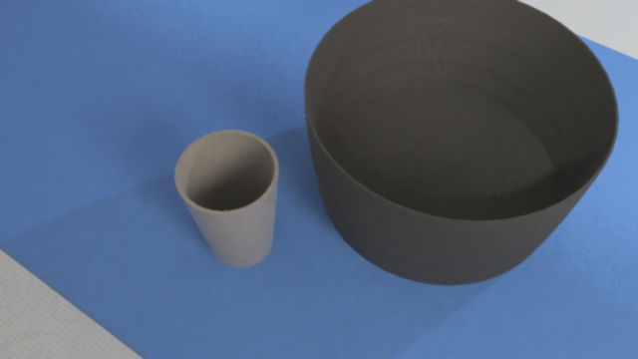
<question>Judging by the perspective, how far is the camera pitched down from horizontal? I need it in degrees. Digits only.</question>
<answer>56</answer>
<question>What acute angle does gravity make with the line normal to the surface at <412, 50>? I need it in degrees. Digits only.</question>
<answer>84</answer>
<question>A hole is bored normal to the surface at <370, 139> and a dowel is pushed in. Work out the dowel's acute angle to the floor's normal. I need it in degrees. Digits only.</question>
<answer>0</answer>
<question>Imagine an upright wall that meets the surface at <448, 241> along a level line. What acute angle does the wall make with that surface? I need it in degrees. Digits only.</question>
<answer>4</answer>
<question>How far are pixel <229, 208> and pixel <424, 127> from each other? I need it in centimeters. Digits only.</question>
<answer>20.4</answer>
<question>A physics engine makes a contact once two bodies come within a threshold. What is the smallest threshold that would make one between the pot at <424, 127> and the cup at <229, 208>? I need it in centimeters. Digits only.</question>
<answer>3.0</answer>
